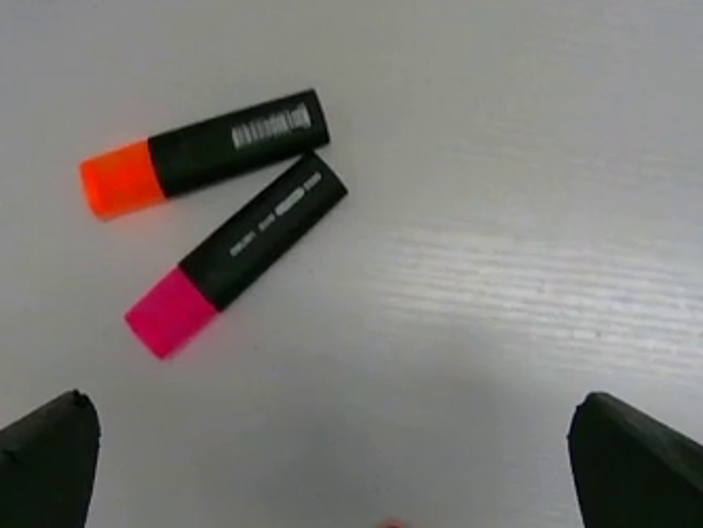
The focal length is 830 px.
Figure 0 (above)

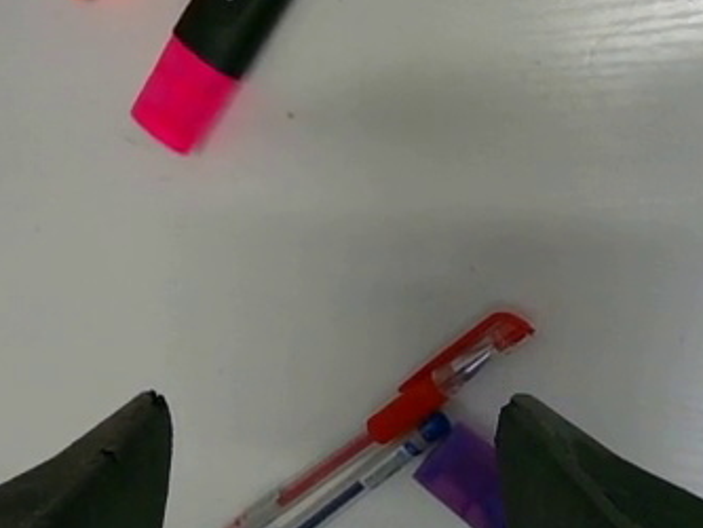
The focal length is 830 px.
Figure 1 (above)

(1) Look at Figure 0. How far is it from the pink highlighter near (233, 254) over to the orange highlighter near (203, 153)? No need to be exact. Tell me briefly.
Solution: About 0.04 m, straight-line.
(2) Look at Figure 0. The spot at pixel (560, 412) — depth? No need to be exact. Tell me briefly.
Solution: Close to 0.33 m.
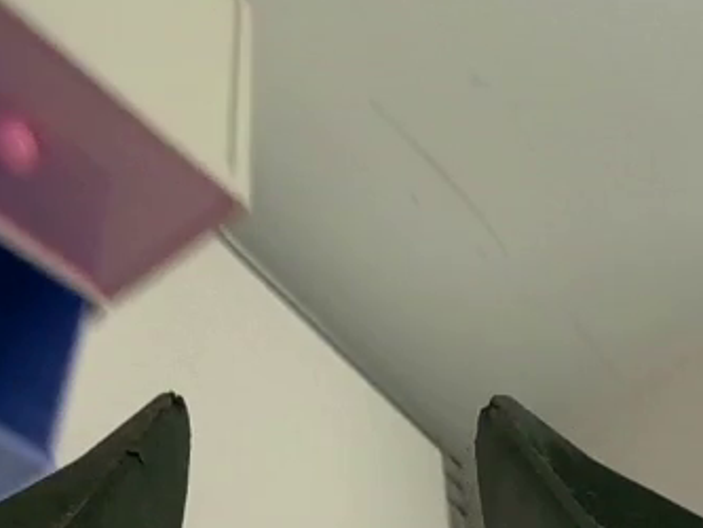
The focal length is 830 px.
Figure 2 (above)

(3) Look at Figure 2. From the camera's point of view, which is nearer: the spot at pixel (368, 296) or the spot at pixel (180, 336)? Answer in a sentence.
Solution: The closer one is the spot at pixel (180, 336).
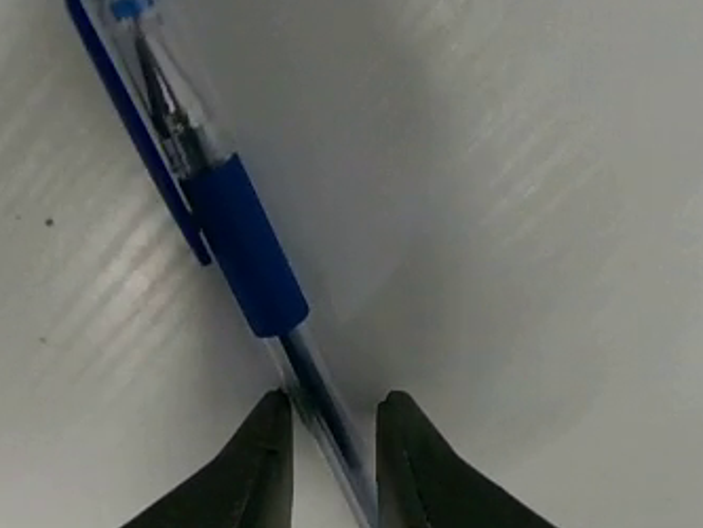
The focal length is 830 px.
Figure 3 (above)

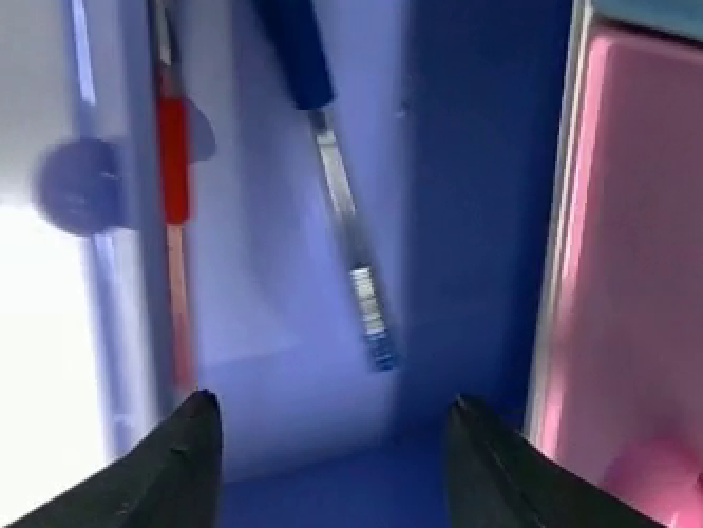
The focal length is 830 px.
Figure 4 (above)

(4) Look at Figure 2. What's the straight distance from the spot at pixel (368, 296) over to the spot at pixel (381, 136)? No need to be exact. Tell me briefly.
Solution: Around 0.16 m, point to point.
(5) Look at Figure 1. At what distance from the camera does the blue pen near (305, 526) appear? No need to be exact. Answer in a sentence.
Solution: Its depth is about 0.30 m.
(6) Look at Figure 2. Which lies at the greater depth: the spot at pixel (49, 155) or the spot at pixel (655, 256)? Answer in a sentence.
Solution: I'd go with the spot at pixel (655, 256).
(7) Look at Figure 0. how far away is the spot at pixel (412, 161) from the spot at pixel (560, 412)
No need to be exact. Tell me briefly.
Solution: Roughly 0.12 m in a straight line.
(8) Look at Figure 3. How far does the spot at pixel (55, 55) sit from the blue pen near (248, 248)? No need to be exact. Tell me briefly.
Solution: Straight line: 0.04 m.
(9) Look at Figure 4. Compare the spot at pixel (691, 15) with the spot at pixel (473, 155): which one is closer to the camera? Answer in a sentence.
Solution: I'd say the spot at pixel (691, 15).
